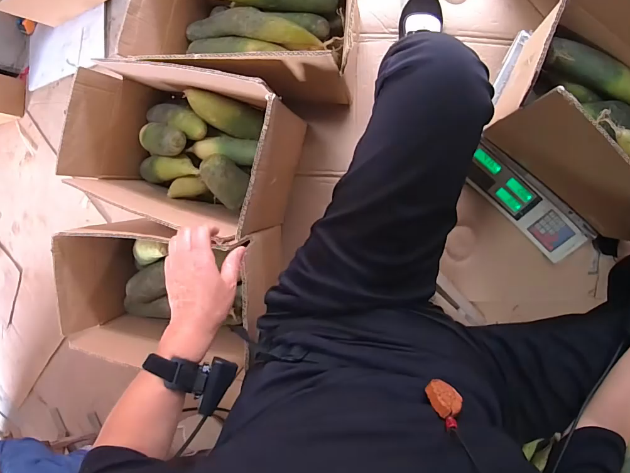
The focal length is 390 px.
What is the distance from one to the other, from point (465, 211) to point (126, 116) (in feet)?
2.27

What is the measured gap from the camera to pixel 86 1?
74.9cm

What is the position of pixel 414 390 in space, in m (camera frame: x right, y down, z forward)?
(0.084, 0.125, 0.291)

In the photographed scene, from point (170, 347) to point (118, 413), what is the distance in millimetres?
93

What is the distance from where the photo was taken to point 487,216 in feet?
2.33

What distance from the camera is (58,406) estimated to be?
103.9cm

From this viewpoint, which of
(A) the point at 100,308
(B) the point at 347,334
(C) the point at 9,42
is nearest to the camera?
(B) the point at 347,334

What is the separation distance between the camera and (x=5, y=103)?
81.5 cm

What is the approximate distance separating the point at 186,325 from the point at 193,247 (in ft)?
0.29

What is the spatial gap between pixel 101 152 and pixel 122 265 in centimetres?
23.6

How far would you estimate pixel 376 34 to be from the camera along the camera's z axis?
72.2cm

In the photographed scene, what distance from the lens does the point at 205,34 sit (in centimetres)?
61.8

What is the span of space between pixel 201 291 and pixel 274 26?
43.2cm

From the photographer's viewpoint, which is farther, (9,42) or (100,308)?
(9,42)

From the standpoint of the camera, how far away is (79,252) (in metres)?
0.60

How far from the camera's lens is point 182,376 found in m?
0.37

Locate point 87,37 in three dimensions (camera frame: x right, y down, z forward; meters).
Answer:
(-0.629, -0.555, 0.845)

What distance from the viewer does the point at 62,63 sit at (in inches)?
33.92

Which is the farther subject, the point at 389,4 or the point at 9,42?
the point at 9,42

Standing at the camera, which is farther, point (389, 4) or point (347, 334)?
point (389, 4)

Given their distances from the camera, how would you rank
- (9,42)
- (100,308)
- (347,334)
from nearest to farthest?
(347,334)
(100,308)
(9,42)

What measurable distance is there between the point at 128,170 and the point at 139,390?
1.683 ft

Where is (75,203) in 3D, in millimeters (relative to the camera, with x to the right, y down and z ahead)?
(-635, -73, 890)
